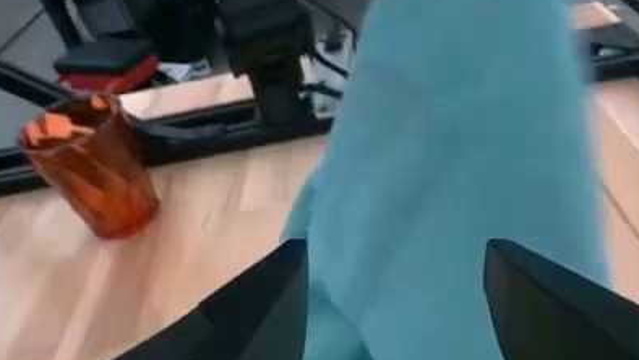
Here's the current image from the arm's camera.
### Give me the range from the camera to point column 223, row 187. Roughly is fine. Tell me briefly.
Roughly 522 mm from the viewpoint.

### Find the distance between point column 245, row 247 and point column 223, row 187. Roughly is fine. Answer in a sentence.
They're about 95 mm apart.

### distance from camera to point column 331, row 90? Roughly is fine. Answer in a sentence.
Point column 331, row 90 sits about 542 mm away.

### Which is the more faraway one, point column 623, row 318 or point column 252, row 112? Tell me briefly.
Point column 252, row 112.

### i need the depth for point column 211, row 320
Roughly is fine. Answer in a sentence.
It's 70 mm away.

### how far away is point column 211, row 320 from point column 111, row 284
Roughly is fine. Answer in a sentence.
It comes to 418 mm.

